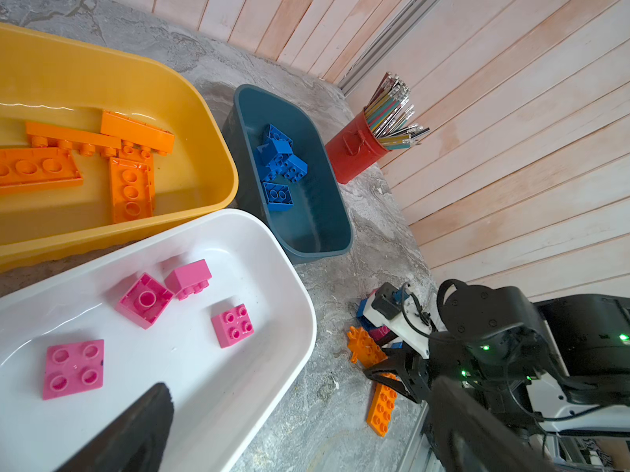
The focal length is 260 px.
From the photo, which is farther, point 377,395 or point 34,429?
point 377,395

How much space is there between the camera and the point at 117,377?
0.201 m

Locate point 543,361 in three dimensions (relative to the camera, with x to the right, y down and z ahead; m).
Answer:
(0.209, 0.108, 0.252)

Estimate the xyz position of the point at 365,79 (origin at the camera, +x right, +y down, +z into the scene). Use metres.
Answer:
(0.144, -0.429, 0.797)

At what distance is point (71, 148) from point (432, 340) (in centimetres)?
42.7

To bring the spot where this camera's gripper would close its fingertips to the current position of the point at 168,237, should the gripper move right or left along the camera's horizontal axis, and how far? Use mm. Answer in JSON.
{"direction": "left", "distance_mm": 114}

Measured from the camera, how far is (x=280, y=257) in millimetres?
288

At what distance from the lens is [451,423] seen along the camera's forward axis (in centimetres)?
8.2

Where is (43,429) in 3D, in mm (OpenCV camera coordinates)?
(-183, 122, 164)

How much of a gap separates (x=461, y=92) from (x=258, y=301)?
0.702m

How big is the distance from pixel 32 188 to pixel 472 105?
823 millimetres

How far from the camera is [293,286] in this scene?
0.957 feet

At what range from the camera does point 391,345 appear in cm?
47.6

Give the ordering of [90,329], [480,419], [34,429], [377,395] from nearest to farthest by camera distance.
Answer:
[480,419], [34,429], [90,329], [377,395]

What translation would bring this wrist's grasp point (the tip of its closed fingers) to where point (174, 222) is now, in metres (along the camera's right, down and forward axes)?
(-0.116, -0.064, 0.130)

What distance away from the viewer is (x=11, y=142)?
0.208m

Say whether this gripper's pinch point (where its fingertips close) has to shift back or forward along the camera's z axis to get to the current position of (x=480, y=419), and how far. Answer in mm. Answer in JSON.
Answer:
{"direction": "back", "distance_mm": 21}

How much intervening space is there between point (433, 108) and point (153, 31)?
2.140ft

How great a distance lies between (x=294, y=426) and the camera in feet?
0.962

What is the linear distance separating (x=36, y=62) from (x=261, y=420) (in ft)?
1.082

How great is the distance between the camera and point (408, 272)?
646 mm

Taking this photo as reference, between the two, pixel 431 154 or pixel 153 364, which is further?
pixel 431 154

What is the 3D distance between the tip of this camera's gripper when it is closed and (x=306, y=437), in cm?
26.2

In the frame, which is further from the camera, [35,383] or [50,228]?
[50,228]

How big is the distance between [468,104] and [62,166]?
79.8cm

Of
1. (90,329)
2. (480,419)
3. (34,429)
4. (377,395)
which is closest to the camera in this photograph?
(480,419)

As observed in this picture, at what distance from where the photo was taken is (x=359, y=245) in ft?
1.767
